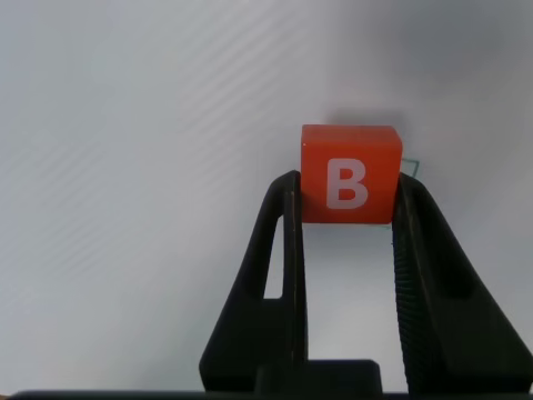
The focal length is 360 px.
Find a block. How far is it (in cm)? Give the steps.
Pixel: (350, 165)
Opposite edges: (350, 222), (351, 125)
Apparent size = sqrt((351 - 350)^2 + (222 - 125)^2) = 97 px
Real size ≈ 3.1 cm
Distance from the camera = focal length * real size / apparent size = 360 * 3.1 / 97 = 11.5 cm
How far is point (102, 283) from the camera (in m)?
0.200
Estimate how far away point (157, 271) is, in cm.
19.4
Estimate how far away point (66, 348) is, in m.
0.233
